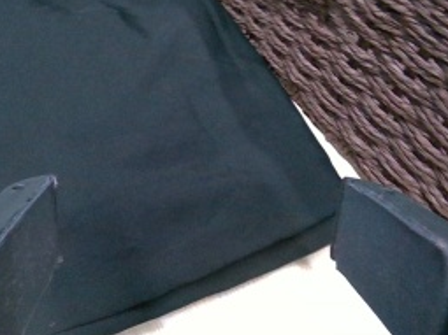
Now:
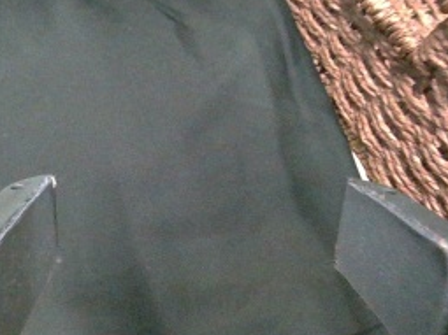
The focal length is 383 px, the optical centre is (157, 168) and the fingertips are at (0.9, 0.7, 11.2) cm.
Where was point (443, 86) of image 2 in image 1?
[336, 9]
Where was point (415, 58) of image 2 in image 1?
out of view
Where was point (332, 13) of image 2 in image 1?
out of view
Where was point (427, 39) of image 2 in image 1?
out of view
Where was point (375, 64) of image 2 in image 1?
[286, 12]
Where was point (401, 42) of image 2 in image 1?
out of view
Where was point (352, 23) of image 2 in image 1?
out of view
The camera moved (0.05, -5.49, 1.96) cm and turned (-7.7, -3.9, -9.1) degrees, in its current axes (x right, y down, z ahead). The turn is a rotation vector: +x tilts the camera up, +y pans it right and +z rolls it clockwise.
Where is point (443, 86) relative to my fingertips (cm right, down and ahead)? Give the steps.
Same point in image 1: (336, 9)
Lens distortion: small
Without the rotation = (336, 9) rotated by (7.7, 3.9, 9.1) degrees = (412, -26)
Parallax in y = -26 - 86 = -112 px
Pixels from centre = -26 - 168 = -194 px
Depth = (focal length * move down - pixels from centre * move ahead) / parallax = (383 * (-5.49) - (-194) * 1.96) / (-112) = (-2102.67 - (-380.24)) / (-112) = -1722.43 / (-112) = 15.4 cm
Right of the camera = (x - centre x) * depth / focal length = (443 - 157) * 15.4 / 383 = 11.5 cm
Down from the camera = (y - centre y) * depth / focal length = (86 - 168) * 15.4 / 383 = -3.3 cm
Offset = (right, down, depth) - fingertips = (11.5, -3.3, 15.4) - (0.9, 0.7, 11.2) = (10.6, -4.0, 4.2) cm
If I closed now, would that point be between the fingertips? no
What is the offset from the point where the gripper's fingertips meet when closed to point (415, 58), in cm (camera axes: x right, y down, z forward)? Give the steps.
Same point in image 1: out of view, so can't triangulate
Depth by eye ≈ 15.8 cm
Right of the camera ≈ 10.8 cm
Down from the camera ≈ -4.6 cm
Offset = (right, down, depth) - fingertips = (10.8, -4.6, 15.8) - (0.9, 0.7, 11.2) = (9.9, -5.3, 4.6) cm
If I closed now, would that point be between the fingertips? no
